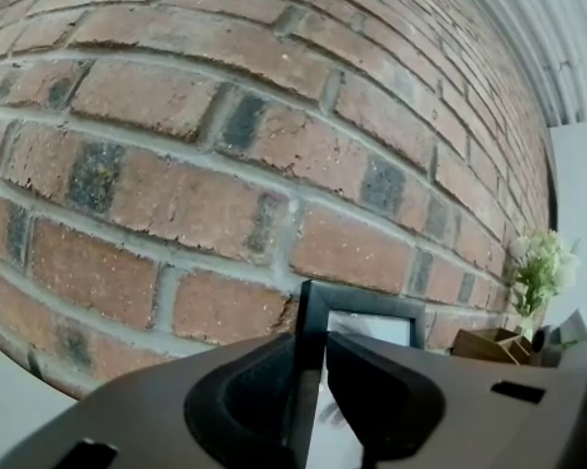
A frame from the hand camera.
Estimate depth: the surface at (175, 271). The estimated depth of the surface at (175, 271) from the camera is 100 millimetres.
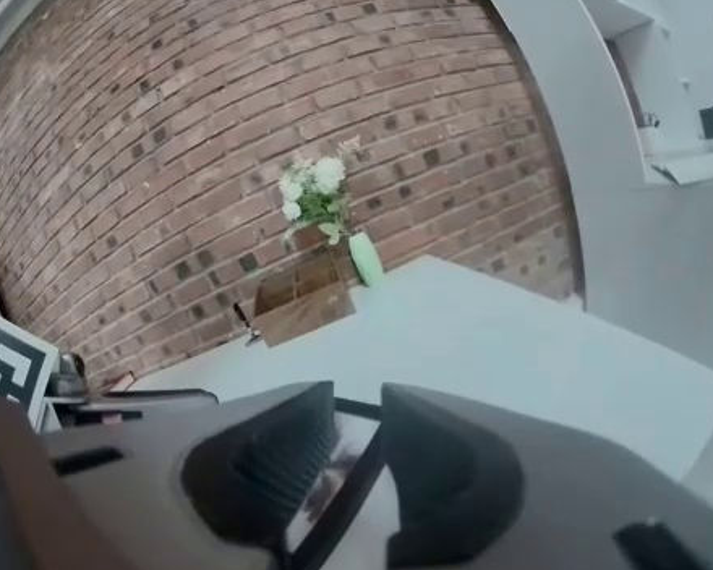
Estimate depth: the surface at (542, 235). The estimated depth of the surface at (542, 235) from the camera is 658 millimetres.
